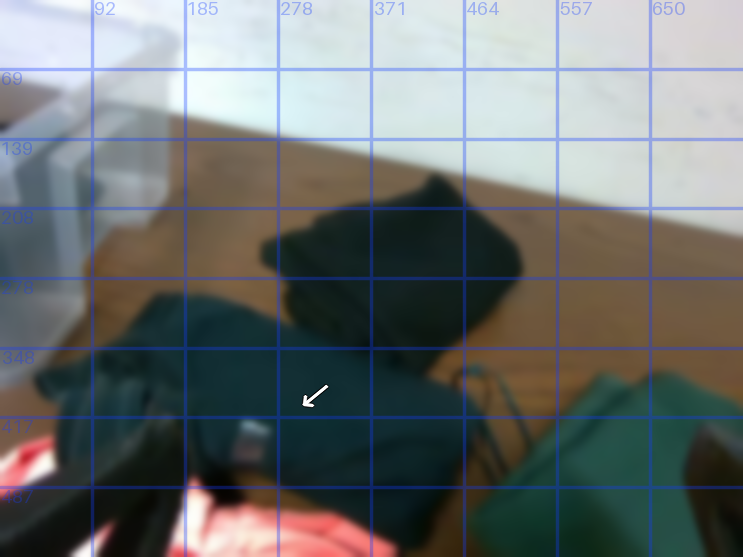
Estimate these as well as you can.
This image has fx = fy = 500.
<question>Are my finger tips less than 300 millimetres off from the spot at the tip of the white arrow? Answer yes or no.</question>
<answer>yes</answer>
